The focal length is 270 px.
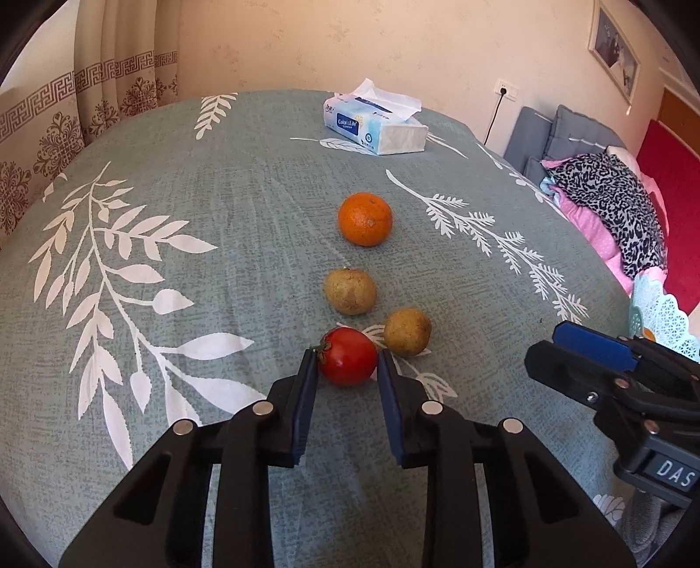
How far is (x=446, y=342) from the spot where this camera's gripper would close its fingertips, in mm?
65

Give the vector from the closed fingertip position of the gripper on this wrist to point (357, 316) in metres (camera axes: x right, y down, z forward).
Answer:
(0.007, -0.019, 0.026)

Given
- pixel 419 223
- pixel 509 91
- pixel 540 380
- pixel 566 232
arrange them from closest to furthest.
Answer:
pixel 540 380, pixel 419 223, pixel 566 232, pixel 509 91

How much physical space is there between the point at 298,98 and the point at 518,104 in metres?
1.438

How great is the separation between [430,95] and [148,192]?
1251 mm

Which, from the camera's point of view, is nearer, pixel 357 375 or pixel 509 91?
pixel 357 375

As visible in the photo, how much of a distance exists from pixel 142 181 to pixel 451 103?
1.337 meters

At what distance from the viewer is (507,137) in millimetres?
1199

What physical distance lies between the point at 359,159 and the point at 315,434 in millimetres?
270

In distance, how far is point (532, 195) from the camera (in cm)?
33.0

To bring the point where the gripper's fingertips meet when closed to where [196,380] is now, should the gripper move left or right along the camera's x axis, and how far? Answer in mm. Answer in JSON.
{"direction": "left", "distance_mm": 75}

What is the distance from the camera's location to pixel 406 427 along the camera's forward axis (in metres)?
0.073

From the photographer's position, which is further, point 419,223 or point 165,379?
point 419,223

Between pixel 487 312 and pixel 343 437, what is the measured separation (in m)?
0.131

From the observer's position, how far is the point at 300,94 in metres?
0.383

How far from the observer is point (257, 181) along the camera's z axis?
225mm

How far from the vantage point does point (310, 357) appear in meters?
0.113

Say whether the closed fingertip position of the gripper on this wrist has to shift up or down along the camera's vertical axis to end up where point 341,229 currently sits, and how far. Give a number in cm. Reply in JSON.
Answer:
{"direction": "up", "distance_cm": 7.7}

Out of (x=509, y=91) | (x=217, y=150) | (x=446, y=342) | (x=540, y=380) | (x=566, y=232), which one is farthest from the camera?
(x=509, y=91)

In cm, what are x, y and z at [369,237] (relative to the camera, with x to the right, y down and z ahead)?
(1.6, -3.5, 18.2)

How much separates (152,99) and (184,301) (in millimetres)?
717

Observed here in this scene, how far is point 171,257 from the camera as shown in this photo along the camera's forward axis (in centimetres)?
15.9

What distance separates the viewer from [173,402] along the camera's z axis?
0.341 feet

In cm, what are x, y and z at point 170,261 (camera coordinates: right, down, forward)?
(-12.1, -1.9, 15.6)

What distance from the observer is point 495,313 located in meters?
0.174

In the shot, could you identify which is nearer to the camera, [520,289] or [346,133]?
[520,289]

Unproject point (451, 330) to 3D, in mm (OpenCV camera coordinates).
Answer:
(66, 26, 160)
